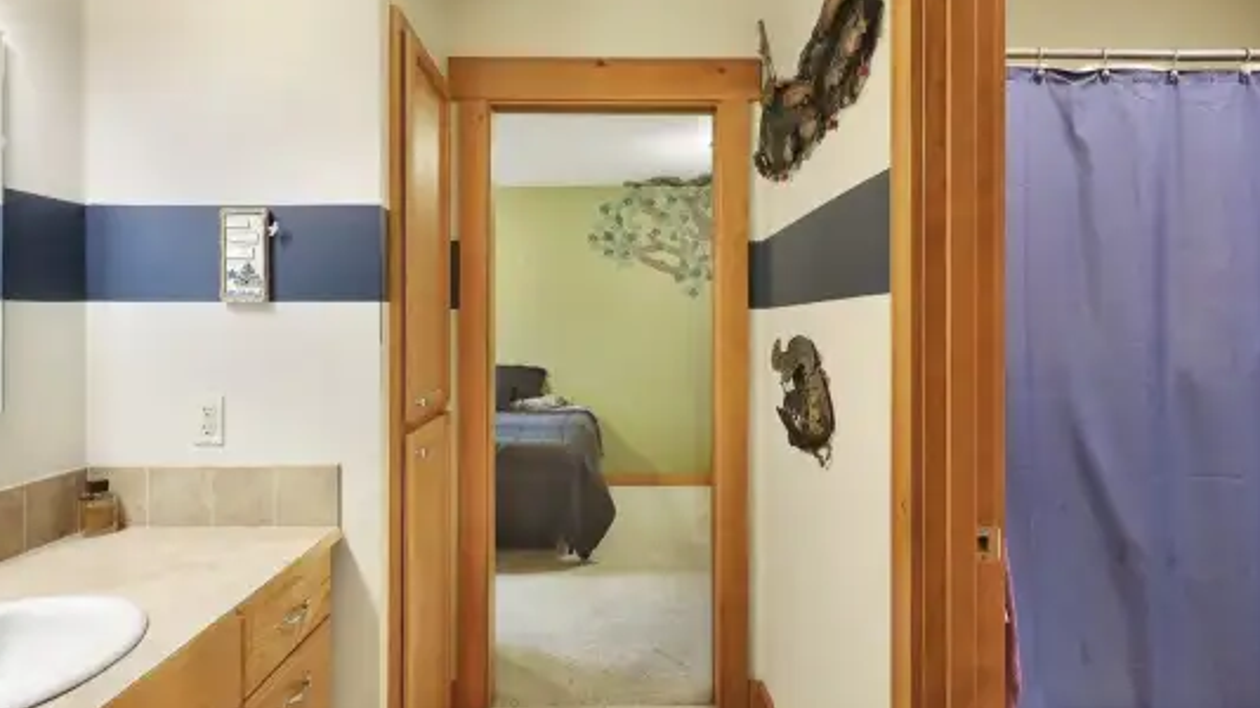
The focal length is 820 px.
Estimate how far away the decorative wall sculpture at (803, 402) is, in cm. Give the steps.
Endpoints: (799, 334), (823, 467)
Real span ≈ 36.3 cm
Span in the image = √((823 - 799)² + (467 - 334)²) = 135 px
Depth = focal length · real span / span in the image = 820 · 36.3 / 135 = 220.5 cm
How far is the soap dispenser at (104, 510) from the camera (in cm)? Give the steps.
Endpoints: (100, 478), (100, 535)
Real span ≈ 13.1 cm
Span in the image = 535 - 478 = 57 px
Depth = focal length · real span / span in the image = 820 · 13.1 / 57 = 188.5 cm
